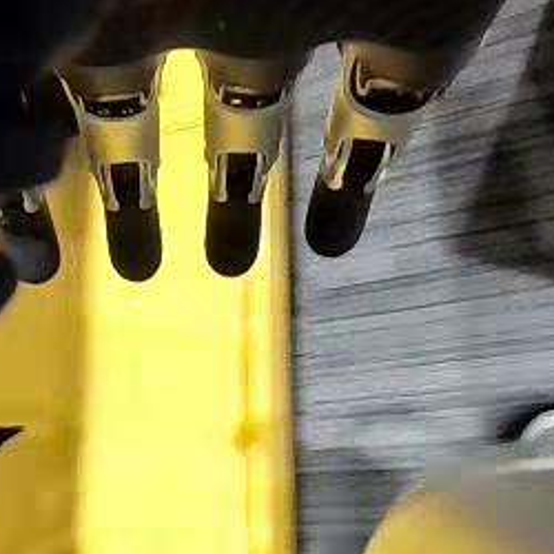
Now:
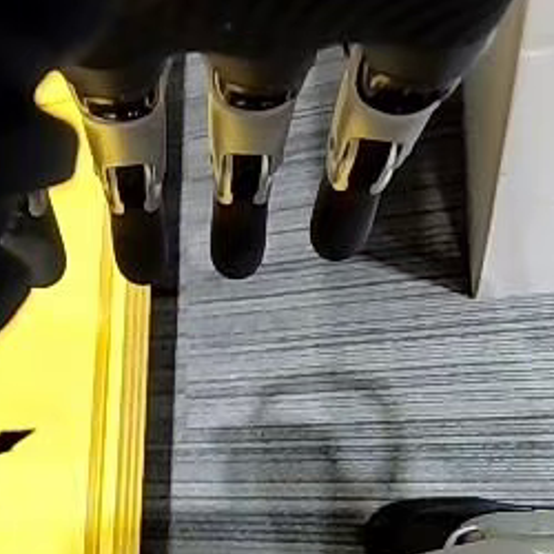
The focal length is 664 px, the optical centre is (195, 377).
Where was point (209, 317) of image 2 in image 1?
[330, 336]
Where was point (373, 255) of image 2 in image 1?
[505, 263]
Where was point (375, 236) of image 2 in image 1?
[507, 242]
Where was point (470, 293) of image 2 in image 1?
out of view
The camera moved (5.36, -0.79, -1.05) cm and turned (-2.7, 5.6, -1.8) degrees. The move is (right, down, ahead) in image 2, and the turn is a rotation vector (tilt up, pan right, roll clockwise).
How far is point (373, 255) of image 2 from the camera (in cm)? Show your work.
Match in image 1: (505, 263)
Lens distortion: small
With the camera's turn undone = (505, 263) rotated by (2.7, -5.6, 1.8) degrees = (435, 244)
Parallax in x = 435 − 373 = 62 px
Pixels from centre = 435 − 195 = 240 px
Depth = (focal length × move right − pixels from centre × move ahead) ÷ parallax = (664 × 5.36 − 240 × (-1.05)) ÷ 62 = (3559.04 − (-252)) ÷ 62 = 3811.04 ÷ 62 = 61.5 cm
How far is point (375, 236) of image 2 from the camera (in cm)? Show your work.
Match in image 1: (507, 242)
Lens distortion: small
With the camera's turn undone = (507, 242) rotated by (2.7, -5.6, 1.8) degrees = (438, 224)
Parallax in x = 438 − 375 = 63 px
Pixels from centre = 438 − 195 = 243 px
Depth = (focal length × move right − pixels from centre × move ahead) ÷ parallax = (664 × 5.36 − 243 × (-1.05)) ÷ 63 = (3559.04 − (-255.15)) ÷ 63 = 3814.19 ÷ 63 = 60.5 cm
